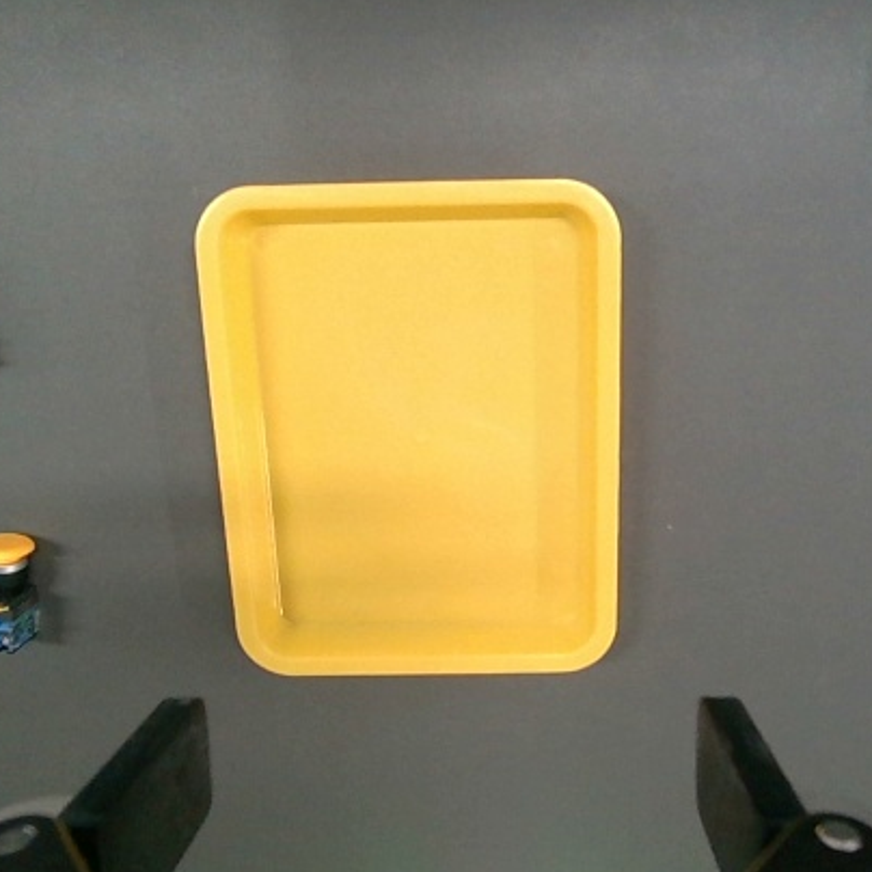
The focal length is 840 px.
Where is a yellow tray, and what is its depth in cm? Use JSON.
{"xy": [415, 333], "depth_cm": 55.8}
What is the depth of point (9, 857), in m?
0.10
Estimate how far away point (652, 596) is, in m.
0.60
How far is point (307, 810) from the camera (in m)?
0.65
